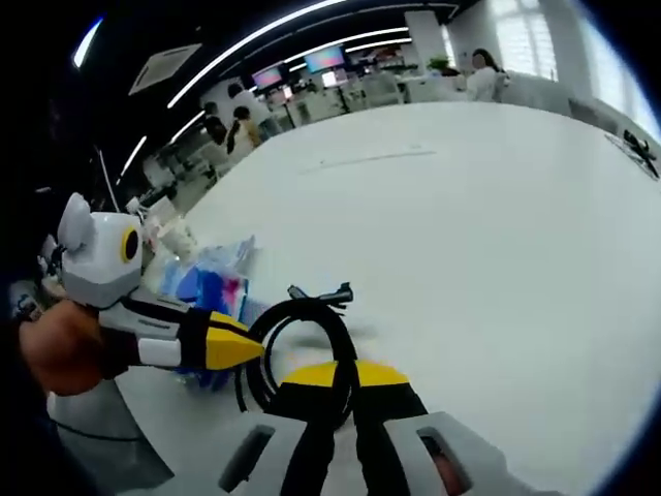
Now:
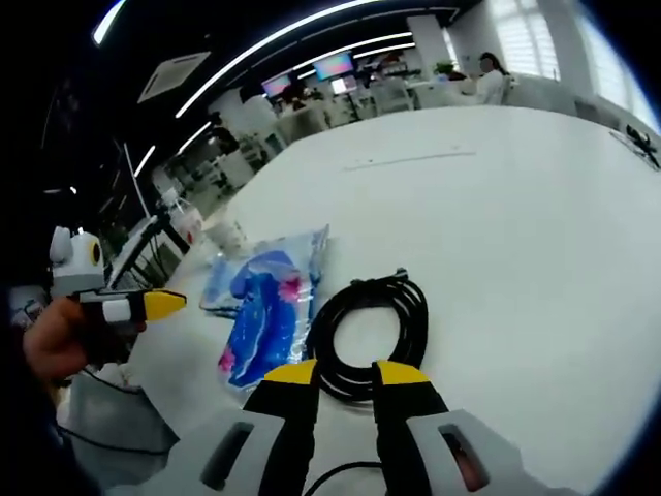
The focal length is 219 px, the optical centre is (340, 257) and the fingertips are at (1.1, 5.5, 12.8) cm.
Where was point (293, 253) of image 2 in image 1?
[224, 263]
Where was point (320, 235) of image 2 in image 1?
[244, 246]
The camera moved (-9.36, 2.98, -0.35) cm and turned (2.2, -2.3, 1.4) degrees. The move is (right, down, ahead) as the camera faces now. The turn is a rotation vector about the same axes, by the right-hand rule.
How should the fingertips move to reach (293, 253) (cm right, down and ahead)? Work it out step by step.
Match in image 1: (224, 263)
Lens distortion: too large to triangulate
Depth ~ 29.7 cm
Right of the camera = (x - centre x) * depth / focal length = (293 - 340) * 29.7 / 219 = -6.4 cm
Down from the camera = (y - centre y) * depth / focal length = (253 - 257) * 29.7 / 219 = -0.5 cm
Offset = (right, down, depth) - fingertips = (-6.4, -0.5, 29.7) - (1.1, 5.5, 12.8) = (-7.5, -6.0, 16.9) cm
Would the fingertips close on that exact spot? no
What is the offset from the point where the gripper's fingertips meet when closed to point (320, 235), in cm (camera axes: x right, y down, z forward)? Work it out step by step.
Match in image 1: (244, 246)
Lens distortion: too large to triangulate
Depth ~ 29.3 cm
Right of the camera = (x - centre x) * depth / focal length = (320 - 340) * 29.3 / 219 = -2.7 cm
Down from the camera = (y - centre y) * depth / focal length = (235 - 257) * 29.3 / 219 = -2.9 cm
Offset = (right, down, depth) - fingertips = (-2.7, -2.9, 29.3) - (1.1, 5.5, 12.8) = (-3.8, -8.4, 16.5) cm
Would the fingertips close on that exact spot? no
